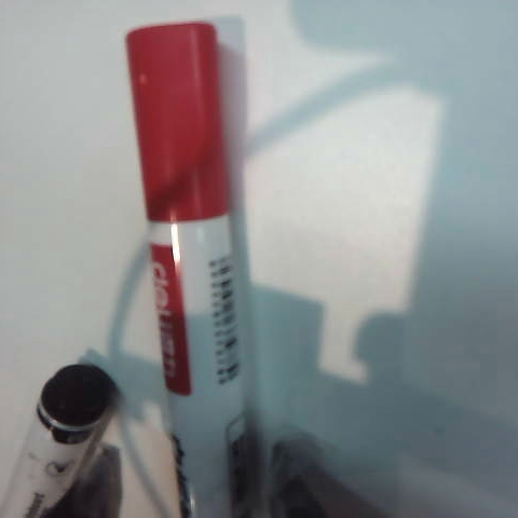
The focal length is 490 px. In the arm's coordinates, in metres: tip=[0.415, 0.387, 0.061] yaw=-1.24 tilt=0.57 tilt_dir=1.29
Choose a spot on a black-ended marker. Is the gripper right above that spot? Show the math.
Black-ended marker: at (77, 399)
Where the gripper would land: (198, 448)
Gap right in the image ≈ -0.034 m
Gap up in the image ≈ 0.000 m
Image right, in the arm's axes = (cos(yaw), sin(yaw)) = (cos(-1.24), sin(-1.24)) = (0.325, -0.946)
Image up, in the arm's axes = (-sin(yaw), cos(yaw)) = (0.946, 0.325)
Move = gap right · image right + gap up · image up = -0.034 · (0.325, -0.946) + 0.000 · (0.946, 0.325) = (-0.011, 0.032) m
Goal = tip + move = (0.415, 0.387) + (-0.011, 0.032) = (0.404, 0.419) m
Length of the move = √((-0.011)² + 0.032²) = 0.034 m
Lined up (within 0.02 m)? 0.034 ≥ 0.02, so no
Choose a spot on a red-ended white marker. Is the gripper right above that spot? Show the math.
Red-ended white marker: at (172, 58)
Where the gripper would land: (198, 448)
Gap right in the image ≈ -0.001 m
Gap up in the image ≈ 0.071 m
Image right, in the arm's axes = (cos(yaw), sin(yaw)) = (cos(-1.24), sin(-1.24)) = (0.325, -0.946)
Image up, in the arm's axes = (-sin(yaw), cos(yaw)) = (0.946, 0.325)
Move = gap right · image right + gap up · image up = -0.001 · (0.325, -0.946) + 0.071 · (0.946, 0.325) = (0.067, 0.024) m
Goal = tip + move = (0.415, 0.387) + (0.067, 0.024) = (0.482, 0.411) m
Length of the move = √(0.067² + 0.024²) = 0.071 m
Lined up (within 0.02 m)? 0.071 ≥ 0.02, so no
